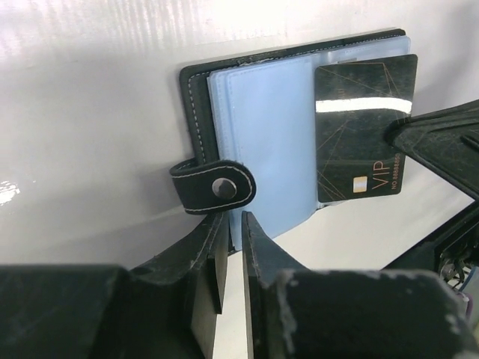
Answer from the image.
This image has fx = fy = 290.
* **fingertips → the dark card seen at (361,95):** 95 mm
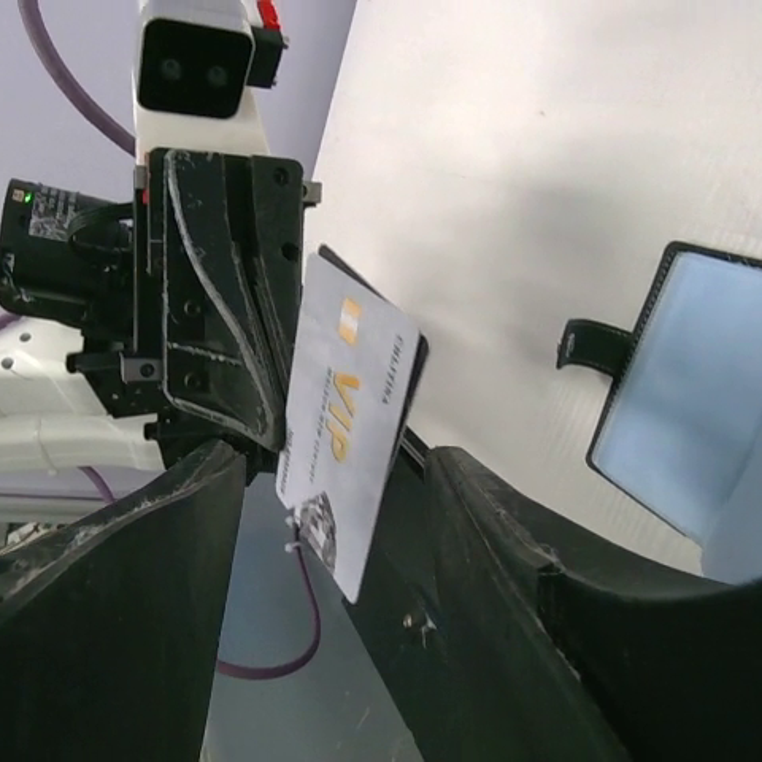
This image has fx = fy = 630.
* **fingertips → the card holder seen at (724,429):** 153 mm
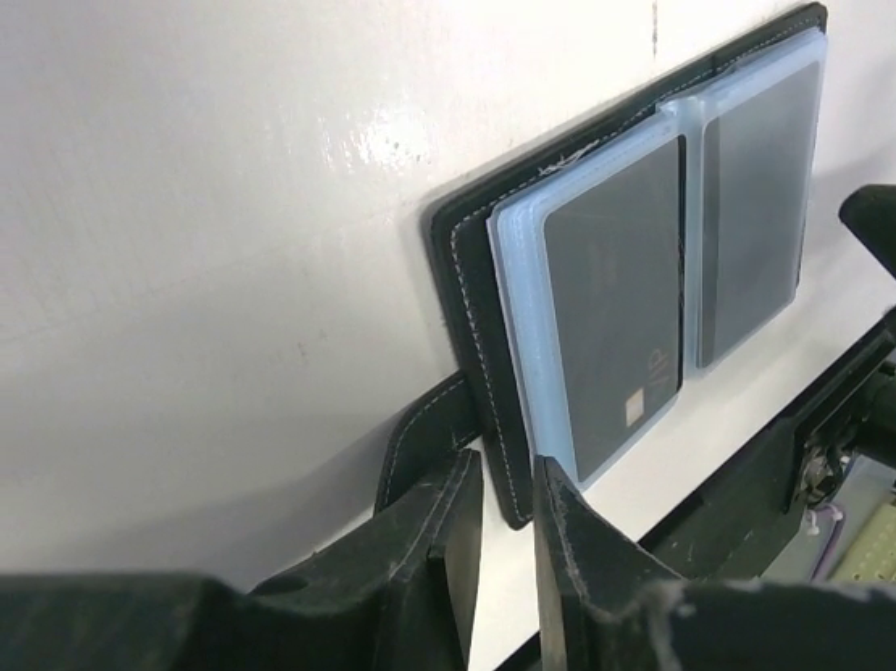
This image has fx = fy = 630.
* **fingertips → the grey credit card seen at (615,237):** 61 mm
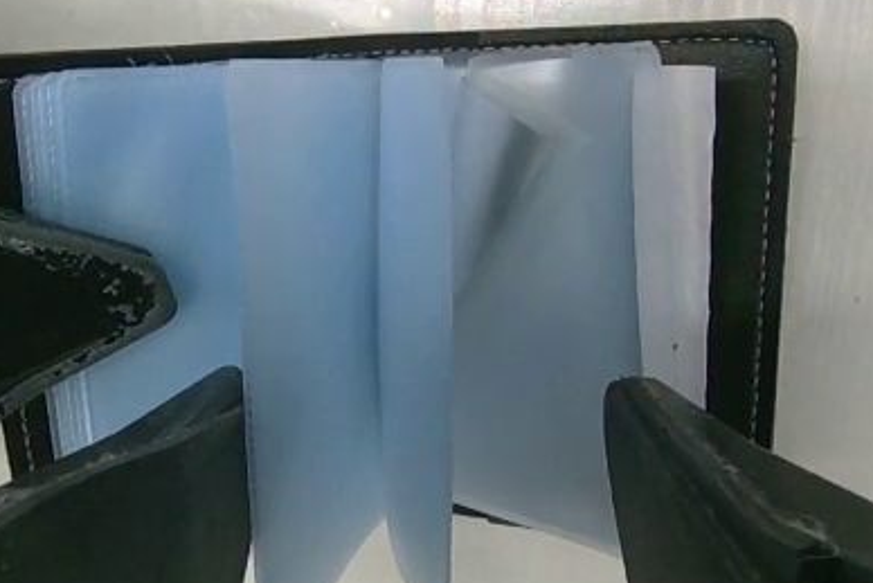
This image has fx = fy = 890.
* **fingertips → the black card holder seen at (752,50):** 87 mm
